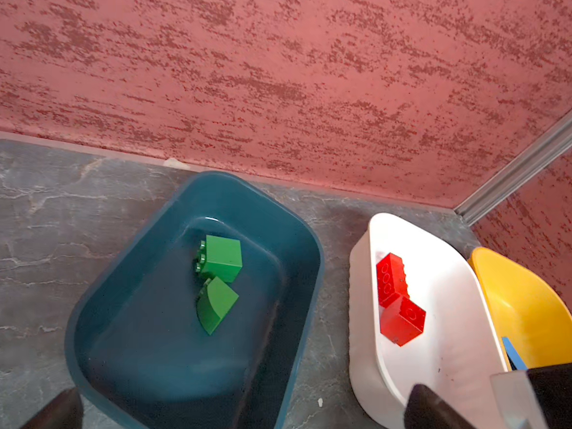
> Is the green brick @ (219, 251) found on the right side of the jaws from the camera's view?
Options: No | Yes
No
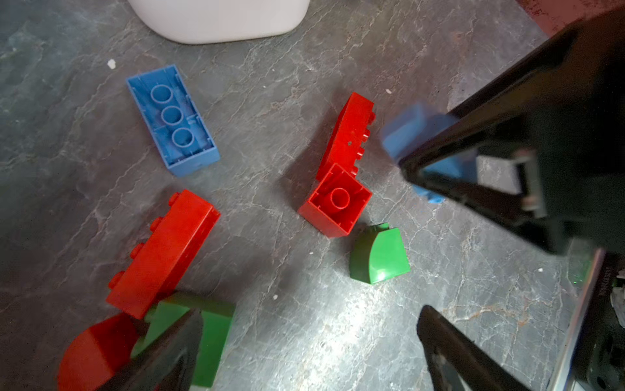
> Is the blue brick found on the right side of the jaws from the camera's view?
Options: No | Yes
No
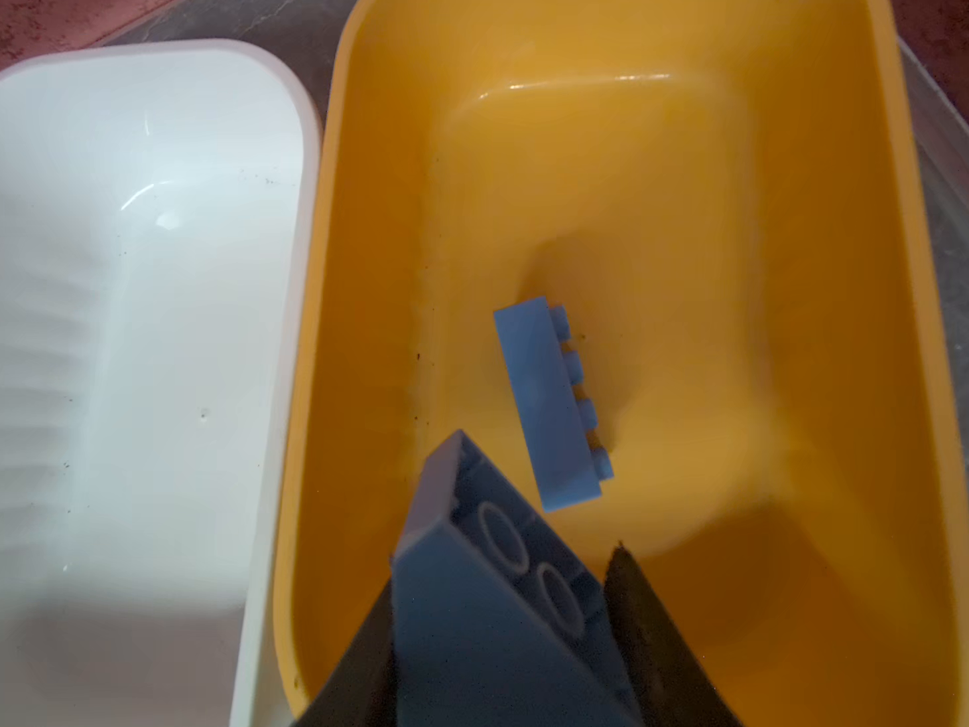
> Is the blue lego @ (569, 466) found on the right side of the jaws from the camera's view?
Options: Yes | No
Yes
